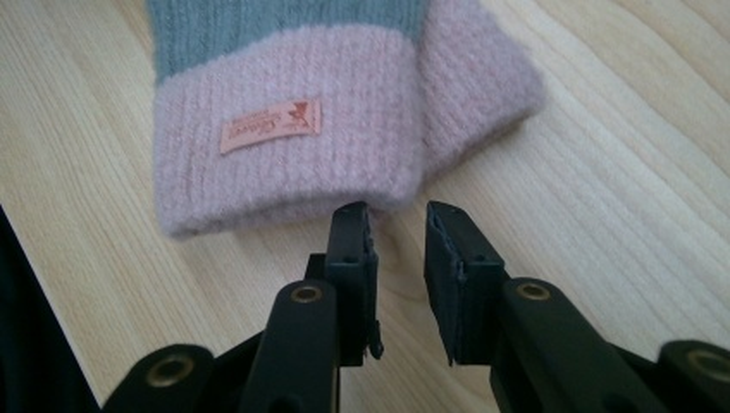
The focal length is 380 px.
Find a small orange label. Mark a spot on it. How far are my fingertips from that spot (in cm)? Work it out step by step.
Where the fingertips would meet: at (394, 228), depth ≈ 11.2 cm
Small orange label: at (290, 117), depth ≈ 11.0 cm
Ahead = object depth - fingertip depth = 11.0 - 11.2 = -0.2 cm
Right of the fingertips ≈ -3.1 cm
Down from the fingertips ≈ -3.2 cm
Distance = sqrt(ahead^2 + right^2 + down^2) = sqrt((-0.2)^2 + (-3.1)^2 + (-3.2)^2) = 4.5 cm
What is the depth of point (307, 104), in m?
0.110
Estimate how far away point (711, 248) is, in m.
0.115
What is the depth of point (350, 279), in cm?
7.3
